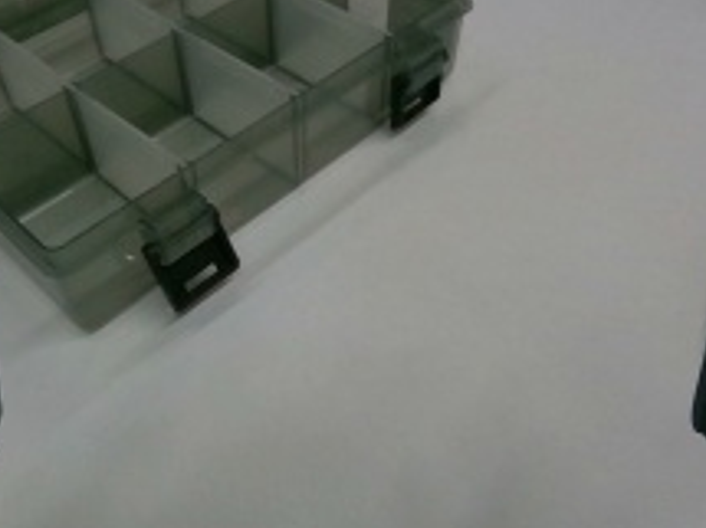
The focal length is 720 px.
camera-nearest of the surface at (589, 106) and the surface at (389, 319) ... The surface at (389, 319).
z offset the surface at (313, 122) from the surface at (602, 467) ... 4.5cm.
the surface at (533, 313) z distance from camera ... 23.5cm.
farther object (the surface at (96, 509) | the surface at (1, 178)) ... The surface at (1, 178).
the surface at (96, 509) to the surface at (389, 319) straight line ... 10.4cm.
